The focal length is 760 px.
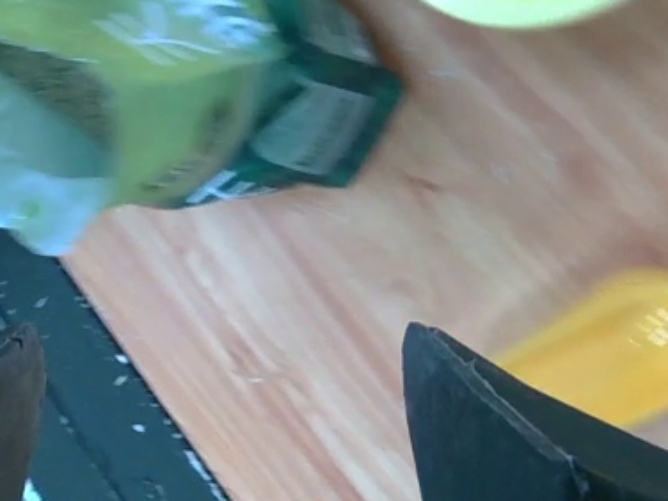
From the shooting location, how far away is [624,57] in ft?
1.210

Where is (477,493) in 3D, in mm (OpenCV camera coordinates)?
(19, 33, 108)

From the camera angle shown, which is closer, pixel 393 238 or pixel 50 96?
pixel 50 96

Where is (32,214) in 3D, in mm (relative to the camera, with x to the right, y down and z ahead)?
(-81, -10, 197)

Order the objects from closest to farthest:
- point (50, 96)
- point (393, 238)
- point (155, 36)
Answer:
1. point (50, 96)
2. point (155, 36)
3. point (393, 238)

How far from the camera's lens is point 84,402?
1.553 ft

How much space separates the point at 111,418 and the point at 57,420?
0.041m

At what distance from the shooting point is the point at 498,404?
0.339ft

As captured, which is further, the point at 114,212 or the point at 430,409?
the point at 114,212

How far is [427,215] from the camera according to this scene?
0.401 metres

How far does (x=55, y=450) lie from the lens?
48.1 cm

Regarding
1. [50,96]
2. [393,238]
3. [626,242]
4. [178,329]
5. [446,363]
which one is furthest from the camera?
[178,329]

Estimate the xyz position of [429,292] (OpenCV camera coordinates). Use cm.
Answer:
(4.7, 2.1, 40.4)

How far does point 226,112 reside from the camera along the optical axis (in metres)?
0.260

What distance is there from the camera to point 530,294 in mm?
388

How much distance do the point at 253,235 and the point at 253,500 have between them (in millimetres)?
155

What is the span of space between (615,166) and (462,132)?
0.233 feet

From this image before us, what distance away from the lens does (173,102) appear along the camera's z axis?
8.67 inches

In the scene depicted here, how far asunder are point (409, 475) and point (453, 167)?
16.2cm

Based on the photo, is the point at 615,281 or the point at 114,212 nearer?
the point at 615,281

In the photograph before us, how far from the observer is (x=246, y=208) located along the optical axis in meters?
0.433

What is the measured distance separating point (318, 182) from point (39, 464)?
0.274 m

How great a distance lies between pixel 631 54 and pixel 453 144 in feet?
0.287
